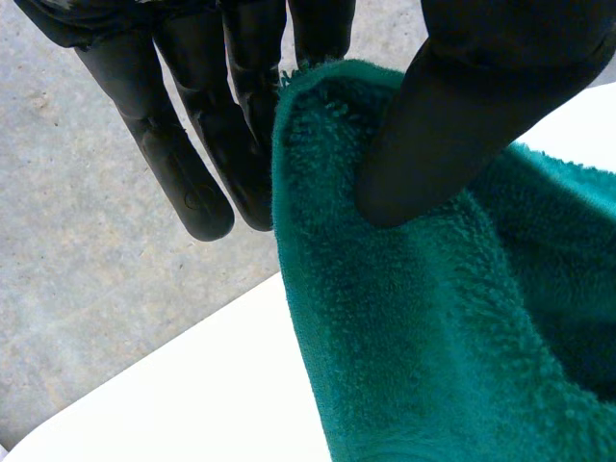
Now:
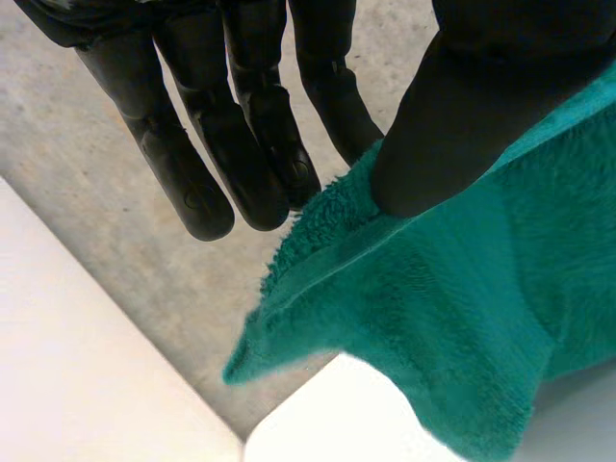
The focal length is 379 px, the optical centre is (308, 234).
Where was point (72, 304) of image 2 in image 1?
out of view
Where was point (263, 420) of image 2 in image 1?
[44, 423]
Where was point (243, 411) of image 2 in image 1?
[18, 411]
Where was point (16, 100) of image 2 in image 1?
out of view
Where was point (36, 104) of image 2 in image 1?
out of view
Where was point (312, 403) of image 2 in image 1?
[101, 408]
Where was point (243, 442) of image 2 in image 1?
[7, 451]
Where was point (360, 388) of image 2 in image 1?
[156, 395]
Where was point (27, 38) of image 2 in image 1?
out of view
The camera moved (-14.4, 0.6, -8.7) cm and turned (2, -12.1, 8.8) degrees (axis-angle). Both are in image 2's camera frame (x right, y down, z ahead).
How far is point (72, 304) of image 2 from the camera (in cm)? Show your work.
Same point in image 1: out of view, so can't triangulate
Depth: about 58.1 cm
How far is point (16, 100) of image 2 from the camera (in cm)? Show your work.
Same point in image 1: out of view, so can't triangulate
Depth: about 64.1 cm
